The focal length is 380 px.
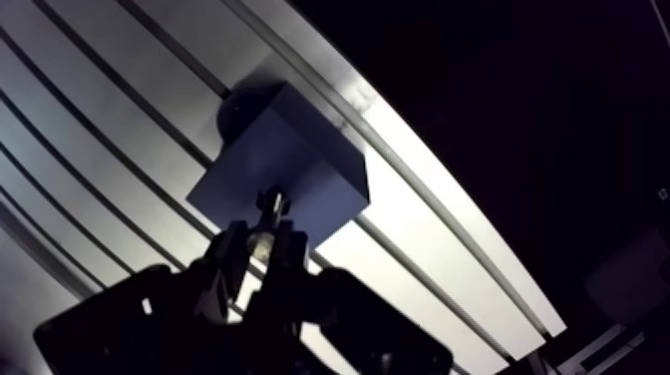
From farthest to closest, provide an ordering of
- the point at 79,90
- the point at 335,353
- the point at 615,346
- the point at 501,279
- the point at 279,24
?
1. the point at 615,346
2. the point at 335,353
3. the point at 501,279
4. the point at 79,90
5. the point at 279,24

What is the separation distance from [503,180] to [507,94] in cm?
24.8

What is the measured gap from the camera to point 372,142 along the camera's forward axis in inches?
10.48

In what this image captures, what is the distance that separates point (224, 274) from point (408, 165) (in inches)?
6.63

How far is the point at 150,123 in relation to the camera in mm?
259

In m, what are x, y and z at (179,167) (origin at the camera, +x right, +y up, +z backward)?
(-0.115, 0.023, -0.274)

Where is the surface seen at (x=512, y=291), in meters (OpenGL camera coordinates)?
(0.174, -0.090, -0.329)

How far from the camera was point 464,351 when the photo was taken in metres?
0.358

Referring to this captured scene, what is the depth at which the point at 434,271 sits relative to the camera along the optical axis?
0.310 metres

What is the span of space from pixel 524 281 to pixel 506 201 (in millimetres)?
806

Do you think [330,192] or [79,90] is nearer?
[330,192]

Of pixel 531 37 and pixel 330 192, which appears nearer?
pixel 330 192

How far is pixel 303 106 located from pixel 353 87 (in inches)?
1.51

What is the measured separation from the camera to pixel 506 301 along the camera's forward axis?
12.81 inches

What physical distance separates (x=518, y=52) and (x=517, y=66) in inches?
1.49

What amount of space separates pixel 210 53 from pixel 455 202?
0.206m

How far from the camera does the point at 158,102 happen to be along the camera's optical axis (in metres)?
0.251

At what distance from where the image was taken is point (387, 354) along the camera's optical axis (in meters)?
0.094

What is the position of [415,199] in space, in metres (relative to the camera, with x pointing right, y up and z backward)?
(0.062, -0.002, -0.279)

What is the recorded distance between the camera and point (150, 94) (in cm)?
24.8

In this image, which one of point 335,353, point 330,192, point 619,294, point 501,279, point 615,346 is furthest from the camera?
point 615,346

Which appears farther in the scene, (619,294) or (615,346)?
(615,346)

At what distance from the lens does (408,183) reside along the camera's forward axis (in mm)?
277
